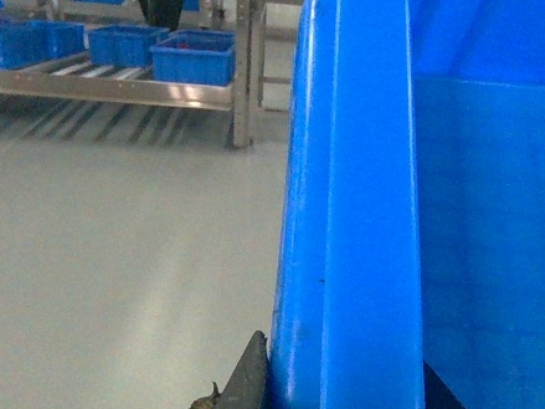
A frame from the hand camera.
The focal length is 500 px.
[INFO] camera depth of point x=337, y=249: 0.08m
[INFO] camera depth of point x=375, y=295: 0.08m
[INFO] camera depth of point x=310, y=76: 0.11m
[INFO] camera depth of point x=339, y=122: 0.09m
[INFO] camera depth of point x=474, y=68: 0.29m
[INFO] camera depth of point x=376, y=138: 0.09m
